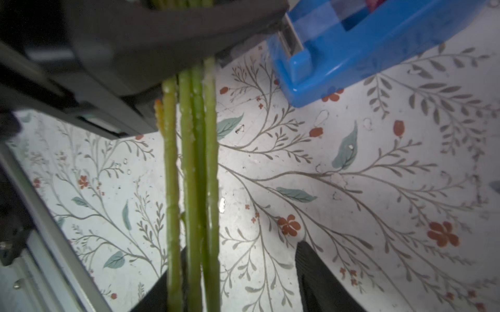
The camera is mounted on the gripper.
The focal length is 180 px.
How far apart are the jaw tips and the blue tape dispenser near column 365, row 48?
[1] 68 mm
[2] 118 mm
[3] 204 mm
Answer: 2
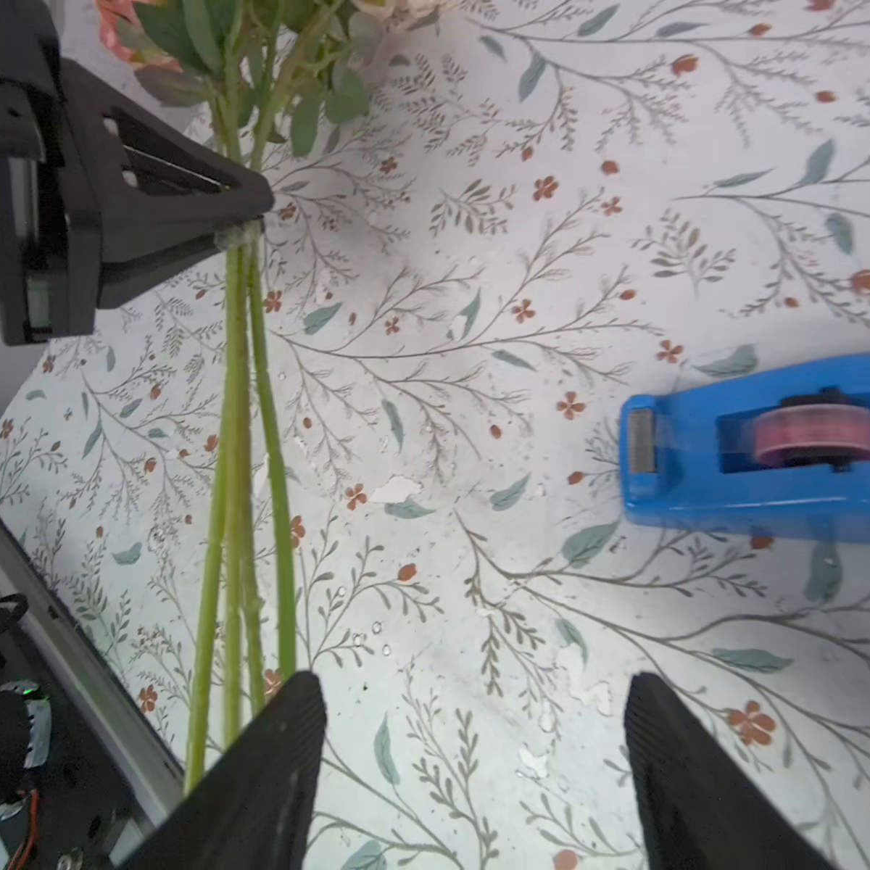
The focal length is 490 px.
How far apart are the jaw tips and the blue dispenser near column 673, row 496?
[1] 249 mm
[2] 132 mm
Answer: 2
